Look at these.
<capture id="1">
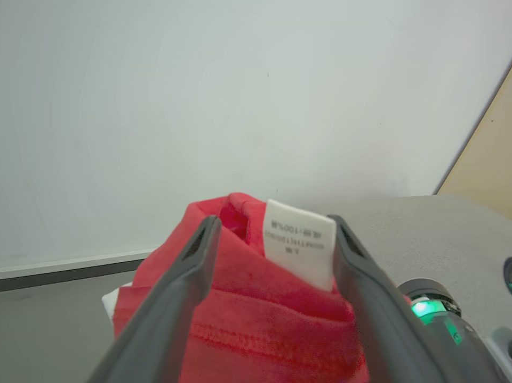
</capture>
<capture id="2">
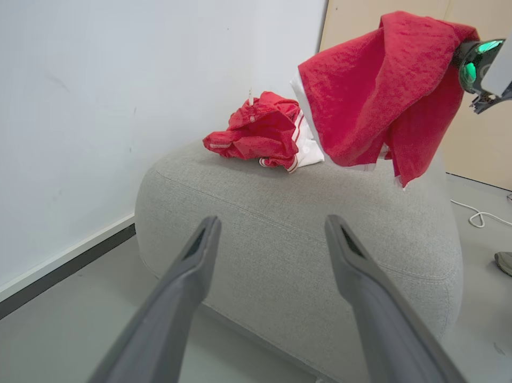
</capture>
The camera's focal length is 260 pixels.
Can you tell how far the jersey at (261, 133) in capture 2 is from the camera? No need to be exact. approx. 416 mm
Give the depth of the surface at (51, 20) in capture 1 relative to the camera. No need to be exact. approx. 435 mm
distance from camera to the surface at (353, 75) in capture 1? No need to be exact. approx. 812 mm
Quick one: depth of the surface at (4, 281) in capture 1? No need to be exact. approx. 575 mm
